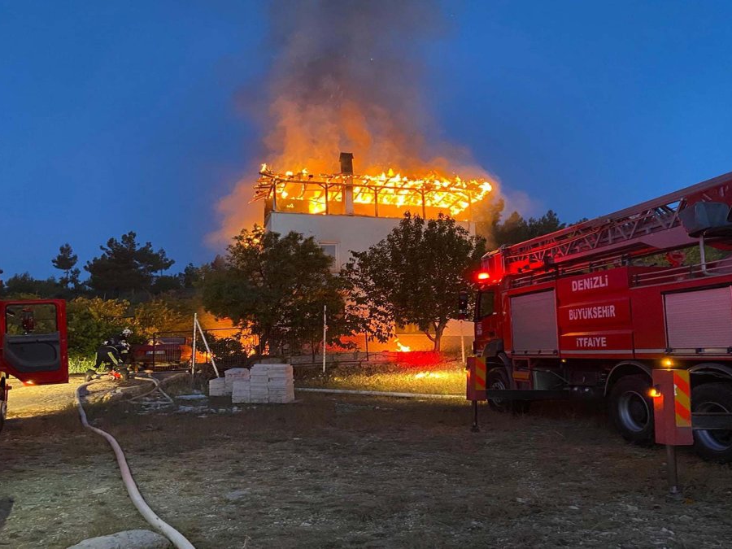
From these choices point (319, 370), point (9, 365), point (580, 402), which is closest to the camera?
point (9, 365)

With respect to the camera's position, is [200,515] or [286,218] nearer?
[200,515]

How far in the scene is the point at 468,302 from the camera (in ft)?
38.0

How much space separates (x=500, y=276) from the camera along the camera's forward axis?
1146cm

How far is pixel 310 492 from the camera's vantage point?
18.2 ft

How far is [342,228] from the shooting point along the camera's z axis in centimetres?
2714

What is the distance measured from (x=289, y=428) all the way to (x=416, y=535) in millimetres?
5470

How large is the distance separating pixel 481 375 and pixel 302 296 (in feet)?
40.2

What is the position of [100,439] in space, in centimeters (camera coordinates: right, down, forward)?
(-368, 230, 846)

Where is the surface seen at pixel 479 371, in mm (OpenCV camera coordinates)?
(1757, 1495, 9123)

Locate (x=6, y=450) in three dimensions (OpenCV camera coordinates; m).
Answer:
(-4.68, 2.29, 8.00)

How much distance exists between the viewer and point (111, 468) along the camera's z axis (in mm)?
6746

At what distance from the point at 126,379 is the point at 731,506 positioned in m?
17.0

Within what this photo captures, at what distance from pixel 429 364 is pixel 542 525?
646 inches

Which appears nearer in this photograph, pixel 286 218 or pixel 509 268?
pixel 509 268

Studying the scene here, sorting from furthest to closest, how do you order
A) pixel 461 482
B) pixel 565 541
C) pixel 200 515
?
pixel 461 482
pixel 200 515
pixel 565 541

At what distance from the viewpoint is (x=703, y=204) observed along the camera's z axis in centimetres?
648

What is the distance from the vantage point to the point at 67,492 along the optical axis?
5.74 metres

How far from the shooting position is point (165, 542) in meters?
4.14

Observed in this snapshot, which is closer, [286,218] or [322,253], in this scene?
[322,253]

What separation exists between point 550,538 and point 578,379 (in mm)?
5131

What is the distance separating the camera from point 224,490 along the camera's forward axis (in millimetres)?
5671

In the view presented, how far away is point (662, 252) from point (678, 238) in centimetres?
52
